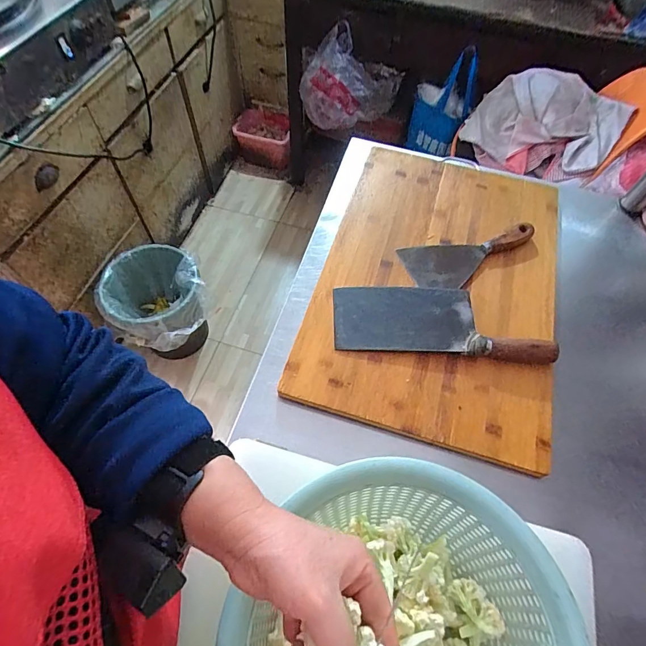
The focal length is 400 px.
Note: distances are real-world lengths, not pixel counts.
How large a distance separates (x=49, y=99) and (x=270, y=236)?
2.782 feet

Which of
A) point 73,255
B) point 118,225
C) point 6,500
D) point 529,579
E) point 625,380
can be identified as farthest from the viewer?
point 118,225

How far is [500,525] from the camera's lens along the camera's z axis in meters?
0.355

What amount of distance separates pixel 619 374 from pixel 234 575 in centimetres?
71.7

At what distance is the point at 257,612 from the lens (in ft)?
1.083

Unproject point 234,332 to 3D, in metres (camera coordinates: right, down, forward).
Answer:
(-0.312, 0.035, 1.432)

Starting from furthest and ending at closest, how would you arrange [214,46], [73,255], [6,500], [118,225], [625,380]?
[214,46] > [118,225] > [73,255] > [625,380] > [6,500]

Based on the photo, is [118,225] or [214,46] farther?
[214,46]

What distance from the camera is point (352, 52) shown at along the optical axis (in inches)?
46.92

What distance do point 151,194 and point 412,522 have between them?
4.243 ft

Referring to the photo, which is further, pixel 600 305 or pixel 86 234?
pixel 86 234

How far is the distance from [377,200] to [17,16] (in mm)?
876

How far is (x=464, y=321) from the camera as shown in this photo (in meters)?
0.544

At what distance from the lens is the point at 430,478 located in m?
0.369

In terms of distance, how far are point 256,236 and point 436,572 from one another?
4.801 feet

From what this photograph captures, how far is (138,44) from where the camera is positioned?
3.526 feet

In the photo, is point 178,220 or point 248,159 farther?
point 248,159

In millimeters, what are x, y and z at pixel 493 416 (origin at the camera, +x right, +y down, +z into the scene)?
(210, 116, 499)

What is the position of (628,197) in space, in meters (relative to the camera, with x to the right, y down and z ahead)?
(0.514, -0.211, 0.681)

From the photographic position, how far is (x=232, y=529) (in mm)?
251

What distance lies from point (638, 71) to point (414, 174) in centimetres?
68.3

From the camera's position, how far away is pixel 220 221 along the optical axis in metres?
1.643

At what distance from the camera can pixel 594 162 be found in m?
0.902
